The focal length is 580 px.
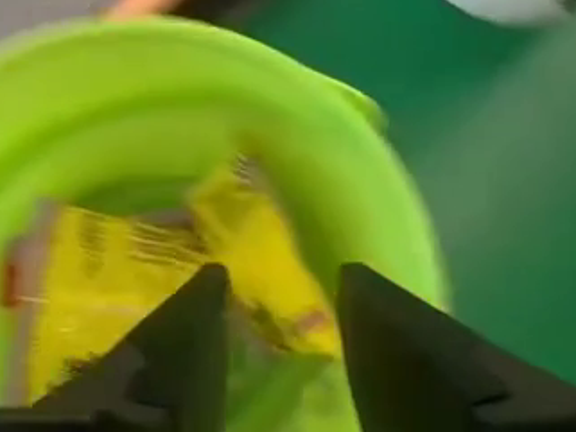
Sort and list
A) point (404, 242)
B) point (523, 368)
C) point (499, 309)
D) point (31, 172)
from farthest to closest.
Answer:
point (499, 309) > point (31, 172) > point (404, 242) > point (523, 368)

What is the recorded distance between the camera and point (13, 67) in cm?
13.5

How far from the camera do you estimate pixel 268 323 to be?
18.5cm

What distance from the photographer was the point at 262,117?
0.551 feet

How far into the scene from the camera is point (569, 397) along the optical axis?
0.209 feet

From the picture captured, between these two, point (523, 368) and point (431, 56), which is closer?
point (523, 368)

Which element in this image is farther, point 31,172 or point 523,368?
point 31,172

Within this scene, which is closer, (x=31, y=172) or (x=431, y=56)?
(x=31, y=172)

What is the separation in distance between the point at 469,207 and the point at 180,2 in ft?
0.511

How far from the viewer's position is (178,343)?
0.072 m

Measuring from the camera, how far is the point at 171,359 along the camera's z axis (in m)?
0.068

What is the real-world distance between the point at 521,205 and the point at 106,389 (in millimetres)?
243

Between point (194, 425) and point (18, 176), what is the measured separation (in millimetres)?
137

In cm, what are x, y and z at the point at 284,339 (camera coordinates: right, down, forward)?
(-0.2, 3.9, 18.4)

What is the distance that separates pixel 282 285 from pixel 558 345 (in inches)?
5.80

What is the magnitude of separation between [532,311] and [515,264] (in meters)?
0.021

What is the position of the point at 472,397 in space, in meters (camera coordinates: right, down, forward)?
(0.019, 0.019, 0.063)

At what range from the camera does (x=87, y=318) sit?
192 millimetres

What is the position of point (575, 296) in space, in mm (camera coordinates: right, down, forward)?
(125, 35, 266)

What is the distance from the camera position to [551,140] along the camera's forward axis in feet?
0.899

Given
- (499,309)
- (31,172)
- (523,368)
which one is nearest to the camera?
(523,368)

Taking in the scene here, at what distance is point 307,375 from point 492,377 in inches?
5.03

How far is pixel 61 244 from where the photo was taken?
0.196m
